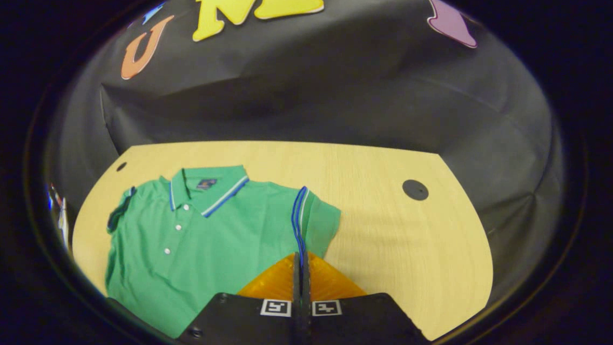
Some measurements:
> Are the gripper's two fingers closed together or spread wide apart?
Closed together
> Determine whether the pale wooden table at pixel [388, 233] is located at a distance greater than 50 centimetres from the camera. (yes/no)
no
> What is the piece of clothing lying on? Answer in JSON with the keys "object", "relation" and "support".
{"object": "shirt", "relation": "on", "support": "table"}
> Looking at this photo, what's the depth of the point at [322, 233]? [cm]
19.6 centimetres
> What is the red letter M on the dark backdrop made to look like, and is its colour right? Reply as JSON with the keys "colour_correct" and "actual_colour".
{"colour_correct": false, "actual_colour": "yellow"}
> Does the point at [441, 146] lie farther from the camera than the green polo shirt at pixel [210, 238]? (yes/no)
yes
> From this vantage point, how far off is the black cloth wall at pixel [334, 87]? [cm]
31.7 centimetres
